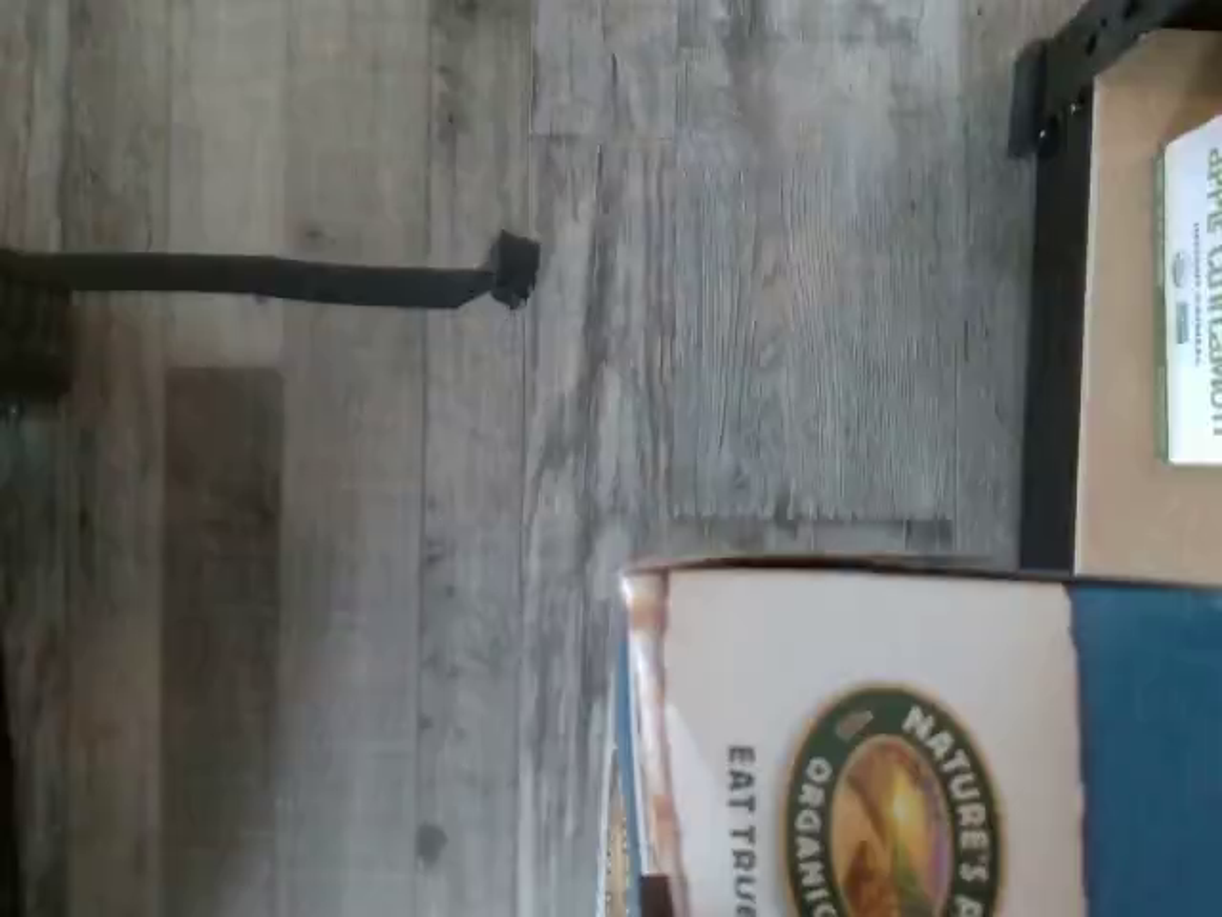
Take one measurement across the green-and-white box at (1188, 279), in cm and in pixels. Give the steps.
True span ~ 12.1 cm
Edge pixels: (1188, 134), (1188, 463)
Apparent span = 463 - 134 = 329 px
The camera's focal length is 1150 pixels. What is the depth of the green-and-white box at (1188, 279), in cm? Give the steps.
Depth = focal length * true span / apparent span = 1150 * 12.1 / 329 = 42.3 cm
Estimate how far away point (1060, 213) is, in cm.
49.5
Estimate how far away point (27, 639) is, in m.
0.544
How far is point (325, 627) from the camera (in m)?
0.541
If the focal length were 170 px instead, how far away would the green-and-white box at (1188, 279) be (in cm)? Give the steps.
Depth = focal length * true span / apparent span = 170 * 12.1 / 329 = 6.3 cm
